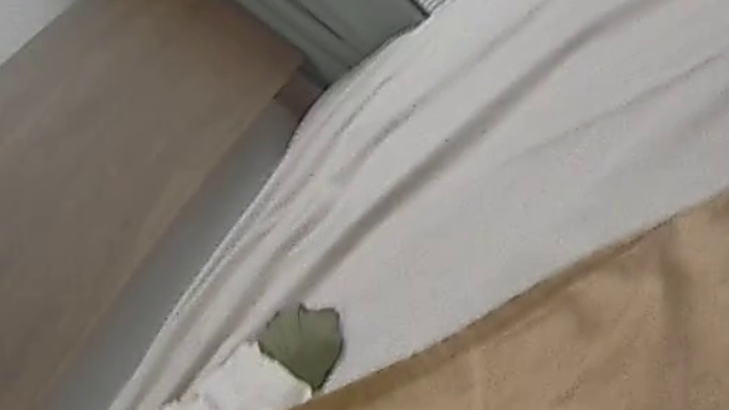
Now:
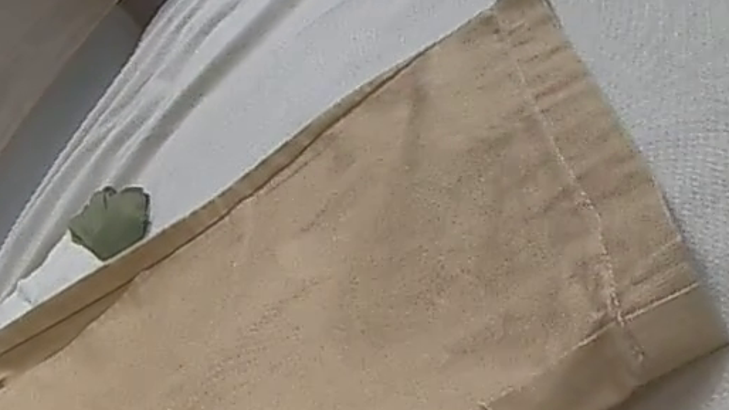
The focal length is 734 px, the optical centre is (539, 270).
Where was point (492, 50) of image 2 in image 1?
out of view
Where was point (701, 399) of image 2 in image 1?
out of view
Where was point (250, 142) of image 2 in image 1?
[460, 281]
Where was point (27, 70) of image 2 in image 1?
[187, 159]
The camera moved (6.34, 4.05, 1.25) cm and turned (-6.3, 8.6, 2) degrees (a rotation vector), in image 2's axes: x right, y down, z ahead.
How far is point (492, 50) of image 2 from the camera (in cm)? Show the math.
Same point in image 1: out of view, so can't triangulate
Depth by eye: about 30.9 cm
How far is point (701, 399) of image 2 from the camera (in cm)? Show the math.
Same point in image 1: out of view, so can't triangulate
Depth by eye: about 15.4 cm
